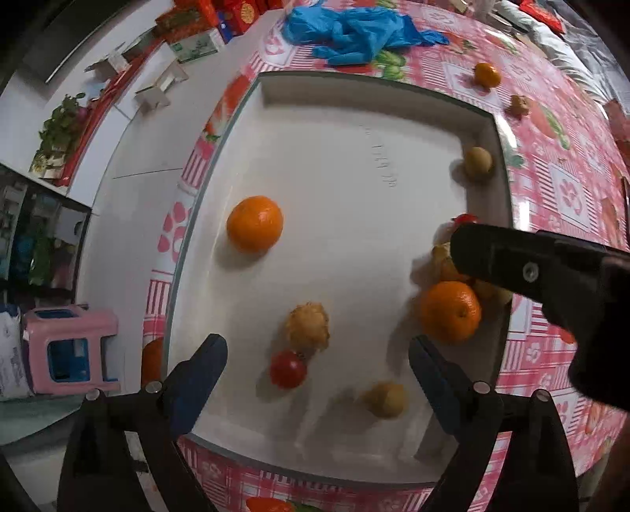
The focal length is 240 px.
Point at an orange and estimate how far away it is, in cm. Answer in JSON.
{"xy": [256, 221], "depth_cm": 13.7}
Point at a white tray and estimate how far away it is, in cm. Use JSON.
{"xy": [357, 158], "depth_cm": 16.9}
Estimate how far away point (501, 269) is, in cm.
6.0
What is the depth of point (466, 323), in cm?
11.6
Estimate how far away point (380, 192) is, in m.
0.164
